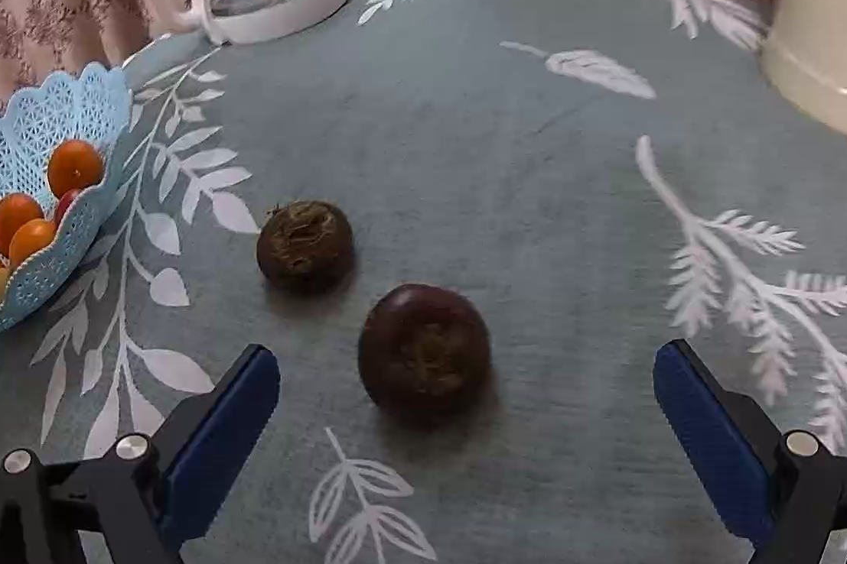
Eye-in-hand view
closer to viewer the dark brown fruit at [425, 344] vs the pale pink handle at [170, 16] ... The dark brown fruit.
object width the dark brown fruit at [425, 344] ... 40 millimeters.
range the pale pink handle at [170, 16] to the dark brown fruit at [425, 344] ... 377 millimeters.
